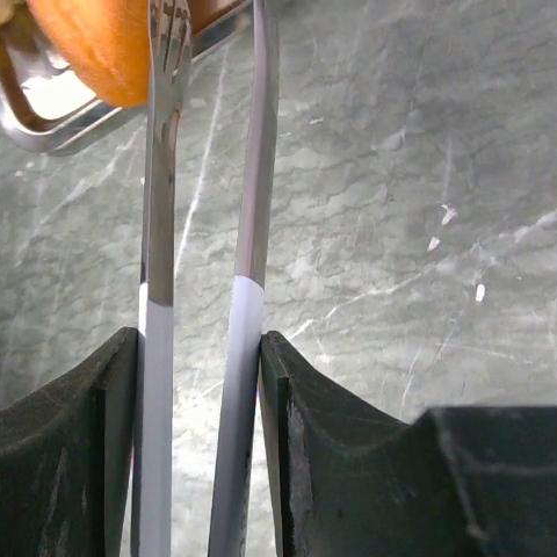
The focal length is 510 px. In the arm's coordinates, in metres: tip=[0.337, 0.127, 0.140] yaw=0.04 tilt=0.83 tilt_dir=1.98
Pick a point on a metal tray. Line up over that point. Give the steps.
Metal tray: at (52, 115)
Spot straight below the gripper: (200, 339)
Offset right in the image: about -0.155 m
Offset up in the image: about 0.098 m
Image right, in the arm's axes = (cos(yaw), sin(yaw)) = (cos(0.04), sin(0.04)) = (0.999, 0.040)
Image up, in the arm's axes = (-sin(yaw), cos(yaw)) = (-0.040, 0.999)
Move = offset right * image right + offset up * image up = -0.155 * (0.999, 0.040) + 0.098 * (-0.040, 0.999) = (-0.159, 0.092) m
Goal = tip + move = (0.337, 0.127) + (-0.159, 0.092) = (0.178, 0.219) m
Distance to move = sqrt((-0.159)^2 + 0.092^2) = 0.184 m
Lined up before the move (within 0.02 m)? 0.184 >= 0.02, so no
